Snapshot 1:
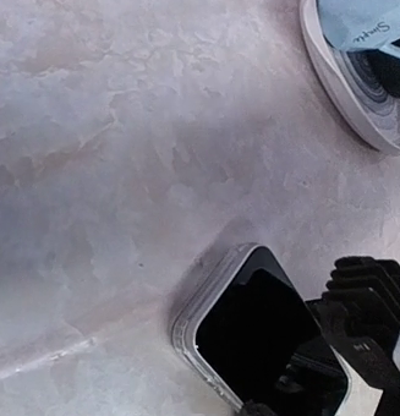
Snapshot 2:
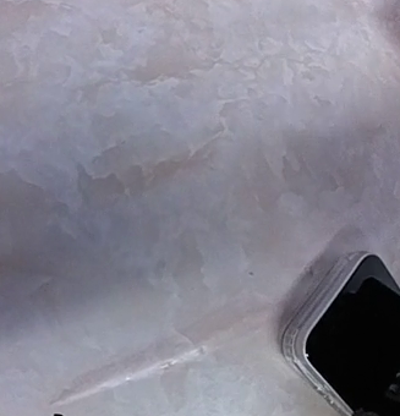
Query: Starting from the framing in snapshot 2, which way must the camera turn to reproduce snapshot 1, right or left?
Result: right
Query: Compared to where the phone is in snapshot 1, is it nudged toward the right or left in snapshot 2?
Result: right
